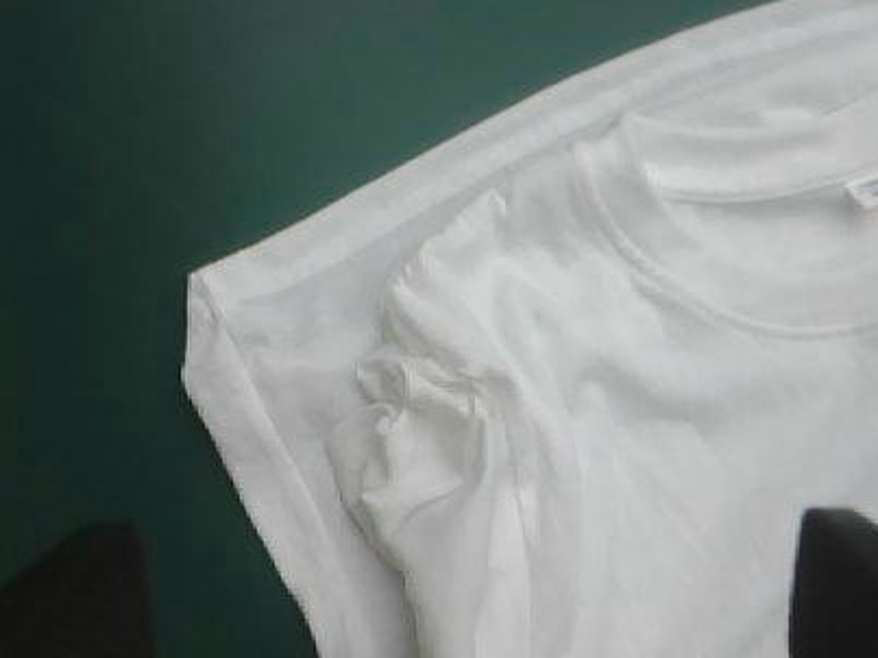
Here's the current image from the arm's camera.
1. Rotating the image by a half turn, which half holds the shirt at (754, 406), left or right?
left
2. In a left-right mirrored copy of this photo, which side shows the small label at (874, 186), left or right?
left
